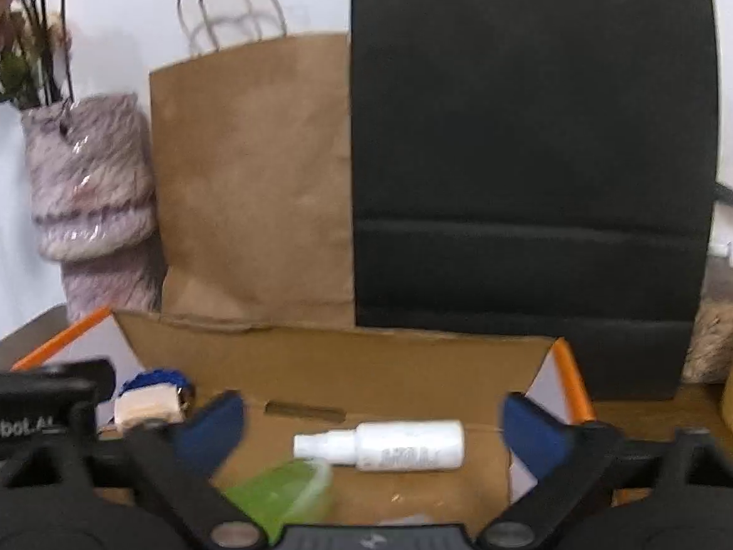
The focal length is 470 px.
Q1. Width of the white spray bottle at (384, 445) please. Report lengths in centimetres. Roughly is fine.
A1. approximately 3 cm

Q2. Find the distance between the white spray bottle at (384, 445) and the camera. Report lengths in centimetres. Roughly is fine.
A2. approximately 25 cm

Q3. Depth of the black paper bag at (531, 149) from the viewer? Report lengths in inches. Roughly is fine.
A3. approximately 11 in

